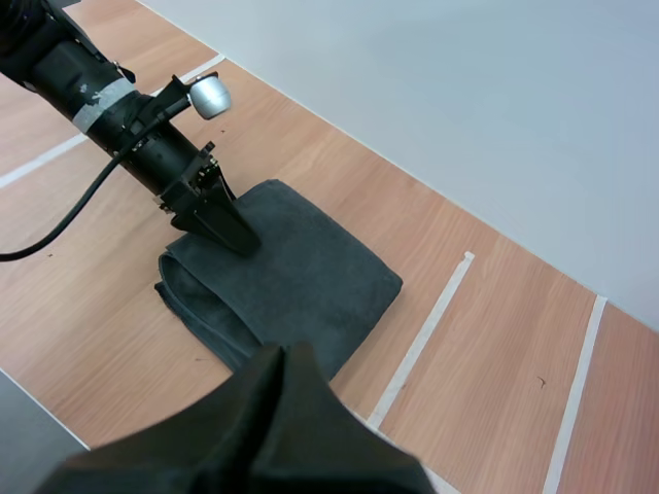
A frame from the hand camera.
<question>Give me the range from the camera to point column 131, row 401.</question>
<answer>33.1 centimetres</answer>
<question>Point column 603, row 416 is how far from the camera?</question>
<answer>40.8 centimetres</answer>
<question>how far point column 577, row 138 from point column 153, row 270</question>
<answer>43.3 centimetres</answer>
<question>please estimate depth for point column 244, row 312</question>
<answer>35.5 centimetres</answer>
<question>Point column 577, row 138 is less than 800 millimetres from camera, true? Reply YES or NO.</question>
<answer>YES</answer>
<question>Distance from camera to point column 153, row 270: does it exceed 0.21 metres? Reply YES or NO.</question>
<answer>YES</answer>
